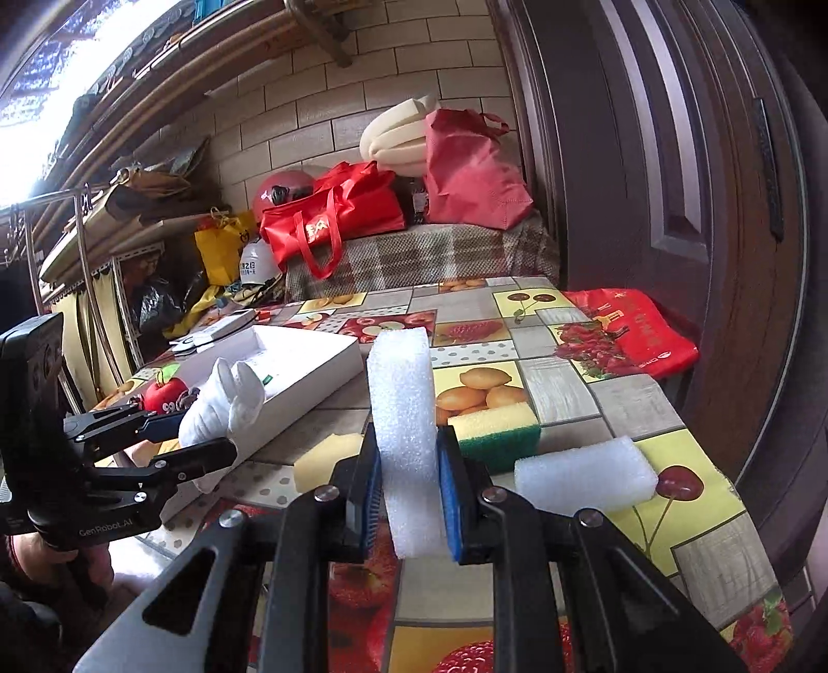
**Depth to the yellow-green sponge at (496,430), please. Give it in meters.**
0.196 meters from the camera.

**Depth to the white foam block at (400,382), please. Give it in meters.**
0.101 meters from the camera.

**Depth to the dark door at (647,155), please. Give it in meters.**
0.460 meters from the camera.

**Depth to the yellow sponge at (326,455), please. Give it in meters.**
0.202 meters from the camera.

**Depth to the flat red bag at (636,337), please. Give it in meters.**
0.533 meters from the camera.

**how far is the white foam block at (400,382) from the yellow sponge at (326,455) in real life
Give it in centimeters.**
Around 13.0 centimeters.

